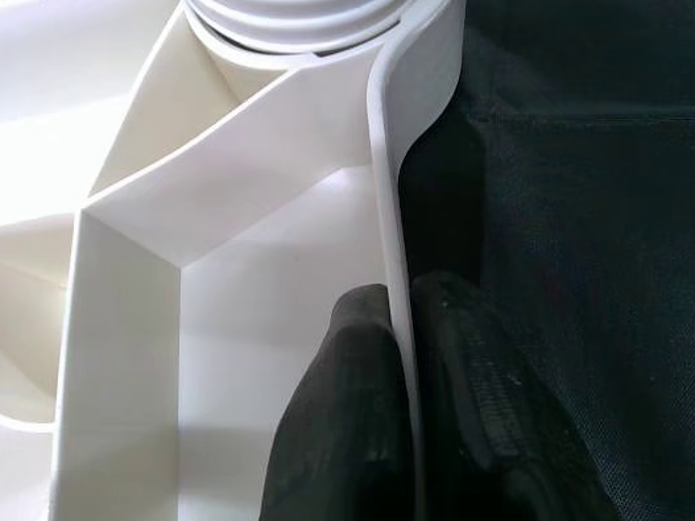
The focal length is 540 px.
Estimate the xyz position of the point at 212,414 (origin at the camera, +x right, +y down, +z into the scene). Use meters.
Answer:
(-0.032, 0.037, 0.131)

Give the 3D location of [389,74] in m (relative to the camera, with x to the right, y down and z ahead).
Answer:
(0.008, -0.034, 0.100)

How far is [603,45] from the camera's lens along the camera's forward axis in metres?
0.133

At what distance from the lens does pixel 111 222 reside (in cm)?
13.0

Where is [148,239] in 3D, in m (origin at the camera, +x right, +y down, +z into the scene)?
(-0.051, -0.005, 0.138)

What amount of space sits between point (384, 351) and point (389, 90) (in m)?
0.057

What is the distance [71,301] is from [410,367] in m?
0.080

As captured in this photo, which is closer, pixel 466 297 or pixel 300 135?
pixel 466 297

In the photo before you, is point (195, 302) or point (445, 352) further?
point (195, 302)

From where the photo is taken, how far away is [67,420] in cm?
10.7

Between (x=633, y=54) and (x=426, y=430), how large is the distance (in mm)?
112

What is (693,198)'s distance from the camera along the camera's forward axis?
0.115 m

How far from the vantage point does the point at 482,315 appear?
7.3 cm

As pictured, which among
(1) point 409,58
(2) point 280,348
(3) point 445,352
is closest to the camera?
(3) point 445,352

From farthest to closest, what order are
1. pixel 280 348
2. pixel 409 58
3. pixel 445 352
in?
1. pixel 280 348
2. pixel 409 58
3. pixel 445 352

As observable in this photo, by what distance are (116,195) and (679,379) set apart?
125 millimetres

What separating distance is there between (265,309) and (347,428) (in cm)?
8.0

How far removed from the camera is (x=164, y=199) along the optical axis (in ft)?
0.421

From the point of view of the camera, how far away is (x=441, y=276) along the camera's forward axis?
0.281 feet

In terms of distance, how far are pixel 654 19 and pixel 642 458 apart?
0.344 feet

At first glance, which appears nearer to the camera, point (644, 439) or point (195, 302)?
point (644, 439)

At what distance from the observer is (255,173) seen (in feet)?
0.429

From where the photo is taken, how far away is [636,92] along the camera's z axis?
0.416ft
